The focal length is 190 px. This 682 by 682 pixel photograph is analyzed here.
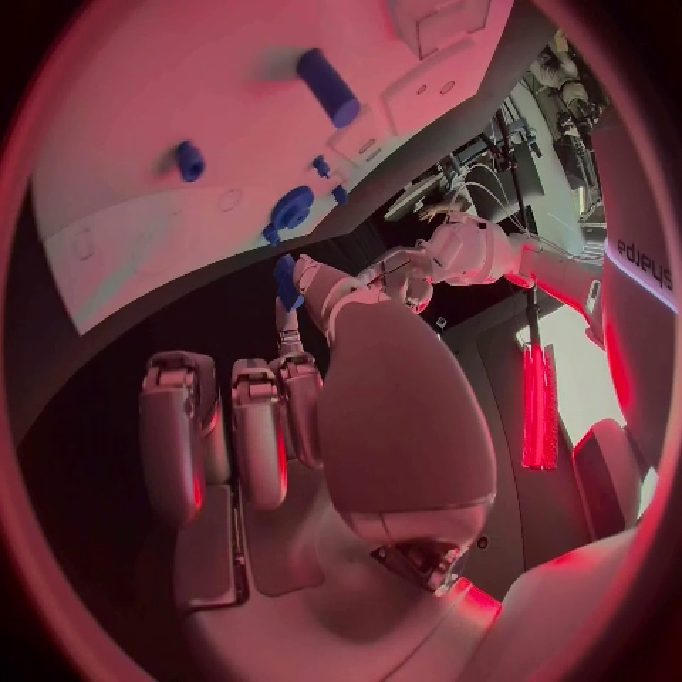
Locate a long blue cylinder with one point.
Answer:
(327,85)

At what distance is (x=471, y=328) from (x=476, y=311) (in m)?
0.29

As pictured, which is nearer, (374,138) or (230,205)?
(230,205)

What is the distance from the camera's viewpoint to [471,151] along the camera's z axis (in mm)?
793

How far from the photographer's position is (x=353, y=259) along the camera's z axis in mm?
1666

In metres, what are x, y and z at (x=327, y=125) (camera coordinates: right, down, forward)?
(-0.007, -0.155, 0.132)

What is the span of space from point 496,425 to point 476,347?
2.870 feet

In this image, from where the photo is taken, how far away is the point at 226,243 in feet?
0.63

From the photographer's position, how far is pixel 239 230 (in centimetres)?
19.3

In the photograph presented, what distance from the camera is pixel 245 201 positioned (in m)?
0.16

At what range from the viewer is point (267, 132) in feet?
0.31

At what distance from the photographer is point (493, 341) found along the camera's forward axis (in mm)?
1738

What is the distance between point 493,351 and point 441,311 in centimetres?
100.2

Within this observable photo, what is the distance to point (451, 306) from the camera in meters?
2.45

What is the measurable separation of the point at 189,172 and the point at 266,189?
117mm

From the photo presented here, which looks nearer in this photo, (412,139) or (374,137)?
(374,137)

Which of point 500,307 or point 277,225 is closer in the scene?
point 277,225

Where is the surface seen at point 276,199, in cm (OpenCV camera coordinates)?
(-6.8, -13.0, 19.3)
